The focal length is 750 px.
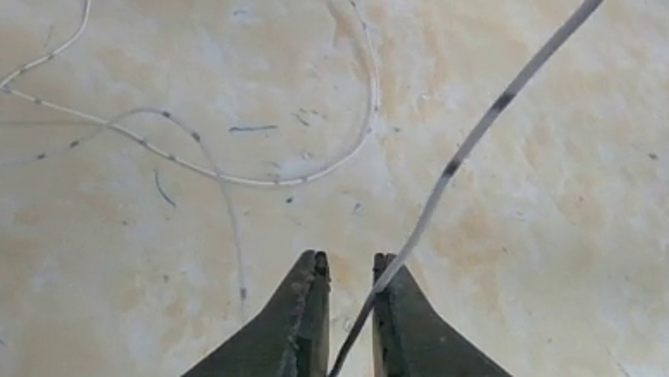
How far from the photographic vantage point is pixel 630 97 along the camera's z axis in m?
0.48

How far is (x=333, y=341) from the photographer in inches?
13.03

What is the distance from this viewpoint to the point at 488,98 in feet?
1.40

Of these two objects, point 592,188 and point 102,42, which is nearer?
point 102,42

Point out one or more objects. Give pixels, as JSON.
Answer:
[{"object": "whitish cable", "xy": [573, 23]}]

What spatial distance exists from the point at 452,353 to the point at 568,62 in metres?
0.41

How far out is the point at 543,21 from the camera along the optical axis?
47.5 cm

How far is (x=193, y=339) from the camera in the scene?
308 millimetres

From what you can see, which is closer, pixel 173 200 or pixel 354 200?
pixel 173 200

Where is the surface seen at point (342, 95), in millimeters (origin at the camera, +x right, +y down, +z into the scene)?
(4, -48, 387)

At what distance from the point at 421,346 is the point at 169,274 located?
23.1cm

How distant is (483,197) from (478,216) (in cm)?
1.2

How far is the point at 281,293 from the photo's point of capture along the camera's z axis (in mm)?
122

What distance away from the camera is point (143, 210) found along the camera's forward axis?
12.64 inches

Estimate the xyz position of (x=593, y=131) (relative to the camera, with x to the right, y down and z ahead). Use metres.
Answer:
(0.159, -0.035, 0.453)

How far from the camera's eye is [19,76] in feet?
1.06

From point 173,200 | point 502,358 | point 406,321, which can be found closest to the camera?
point 406,321

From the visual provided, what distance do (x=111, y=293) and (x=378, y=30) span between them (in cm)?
20.7
